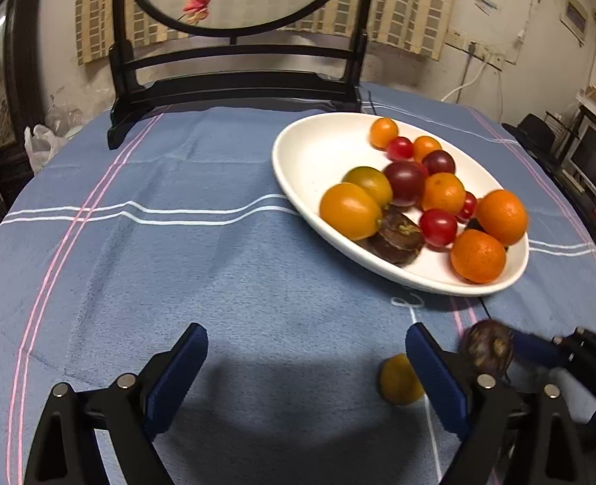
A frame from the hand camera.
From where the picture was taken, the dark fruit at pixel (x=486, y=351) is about 0.120 m away.
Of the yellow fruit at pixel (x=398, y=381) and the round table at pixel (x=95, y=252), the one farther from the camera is the round table.
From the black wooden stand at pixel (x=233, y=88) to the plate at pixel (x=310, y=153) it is 0.183 m.
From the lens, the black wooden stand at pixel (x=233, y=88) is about 0.321 m away.
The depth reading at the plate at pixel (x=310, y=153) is 0.248 m.
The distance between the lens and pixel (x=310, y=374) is 0.129 m.
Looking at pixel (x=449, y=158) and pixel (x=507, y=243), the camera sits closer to pixel (x=507, y=243).
